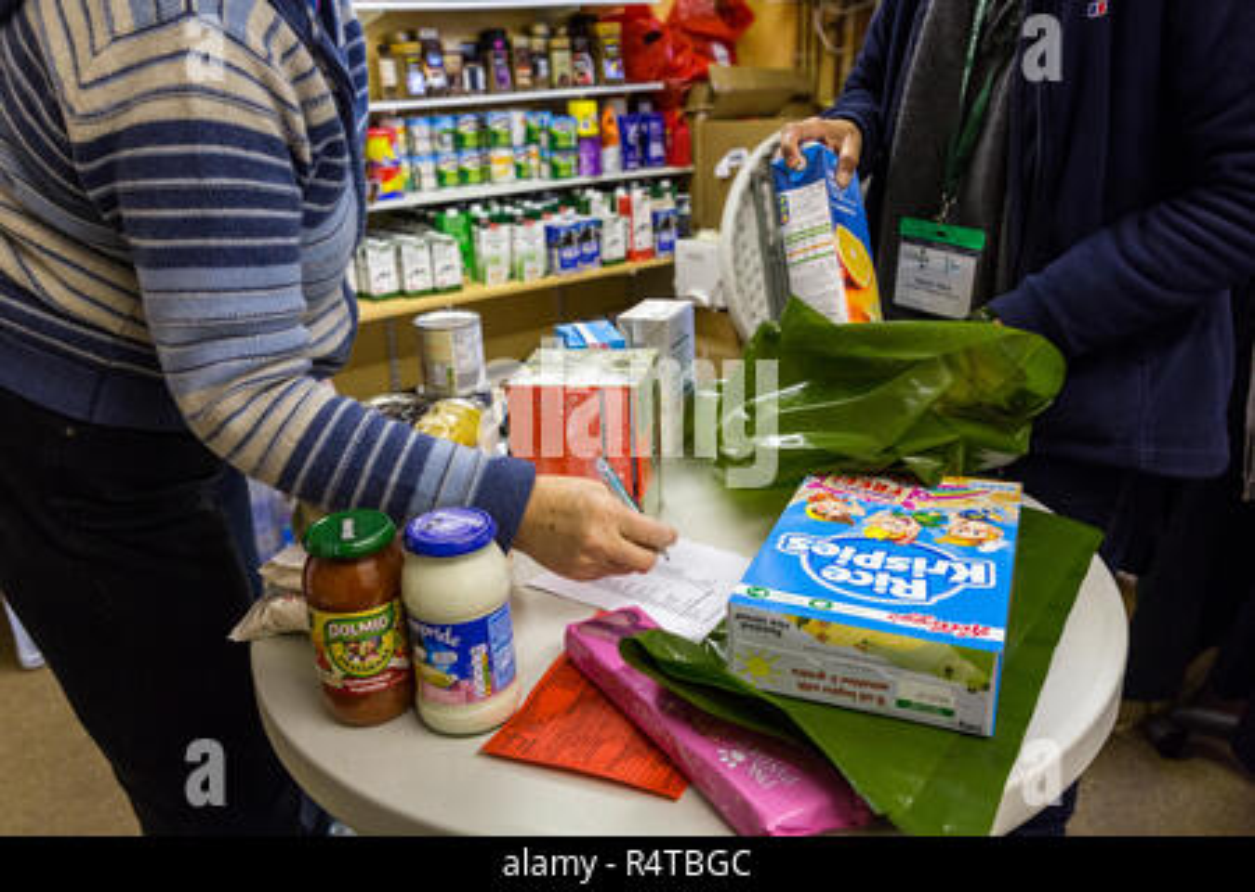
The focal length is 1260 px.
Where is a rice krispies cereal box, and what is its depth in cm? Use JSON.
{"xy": [882, 597], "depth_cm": 96.7}
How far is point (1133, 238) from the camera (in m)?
1.341
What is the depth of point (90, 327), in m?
1.084
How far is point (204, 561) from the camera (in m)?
1.235
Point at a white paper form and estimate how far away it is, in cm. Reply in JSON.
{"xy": [665, 589], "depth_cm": 115.8}
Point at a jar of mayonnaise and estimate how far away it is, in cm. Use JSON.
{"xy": [458, 620], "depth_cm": 93.2}
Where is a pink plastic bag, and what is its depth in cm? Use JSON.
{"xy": [718, 745], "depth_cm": 92.2}
